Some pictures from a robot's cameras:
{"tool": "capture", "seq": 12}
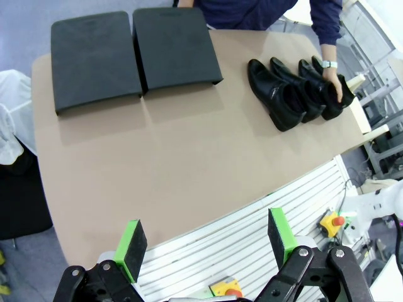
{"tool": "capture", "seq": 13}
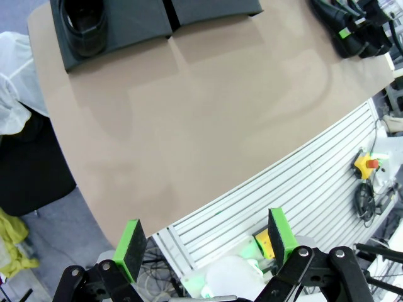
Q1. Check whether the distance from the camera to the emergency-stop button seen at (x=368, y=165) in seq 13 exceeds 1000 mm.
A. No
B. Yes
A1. A

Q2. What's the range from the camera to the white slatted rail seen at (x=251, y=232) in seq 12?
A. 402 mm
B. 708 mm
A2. B

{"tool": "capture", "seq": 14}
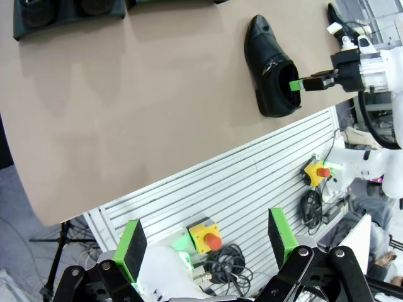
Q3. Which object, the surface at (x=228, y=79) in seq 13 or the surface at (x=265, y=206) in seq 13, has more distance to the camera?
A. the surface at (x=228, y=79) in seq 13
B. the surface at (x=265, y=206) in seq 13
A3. B

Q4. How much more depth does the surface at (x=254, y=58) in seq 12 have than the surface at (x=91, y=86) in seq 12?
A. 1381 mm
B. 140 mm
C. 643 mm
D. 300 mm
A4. D

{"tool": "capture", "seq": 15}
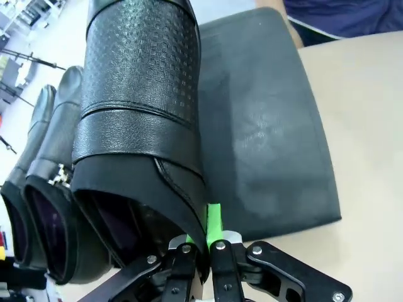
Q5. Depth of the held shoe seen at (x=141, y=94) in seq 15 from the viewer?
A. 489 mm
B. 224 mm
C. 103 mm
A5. C

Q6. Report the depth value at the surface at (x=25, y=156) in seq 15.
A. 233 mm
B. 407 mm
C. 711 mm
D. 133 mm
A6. A

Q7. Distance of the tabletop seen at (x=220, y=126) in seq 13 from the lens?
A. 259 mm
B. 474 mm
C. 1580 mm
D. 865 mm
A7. B

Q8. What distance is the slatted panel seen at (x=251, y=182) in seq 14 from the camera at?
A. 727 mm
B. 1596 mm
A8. A

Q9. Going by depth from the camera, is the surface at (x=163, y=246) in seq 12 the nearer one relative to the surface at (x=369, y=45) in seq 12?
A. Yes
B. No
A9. A

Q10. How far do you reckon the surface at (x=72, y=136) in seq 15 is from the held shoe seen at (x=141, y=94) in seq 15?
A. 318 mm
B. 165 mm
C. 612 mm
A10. B

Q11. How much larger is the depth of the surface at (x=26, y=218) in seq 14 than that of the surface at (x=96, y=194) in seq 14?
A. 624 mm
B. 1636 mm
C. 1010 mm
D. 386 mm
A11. A

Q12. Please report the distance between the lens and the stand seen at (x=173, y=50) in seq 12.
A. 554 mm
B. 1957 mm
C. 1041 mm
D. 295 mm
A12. A

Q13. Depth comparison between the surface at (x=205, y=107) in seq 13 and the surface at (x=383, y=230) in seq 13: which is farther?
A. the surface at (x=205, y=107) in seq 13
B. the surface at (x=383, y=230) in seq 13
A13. B

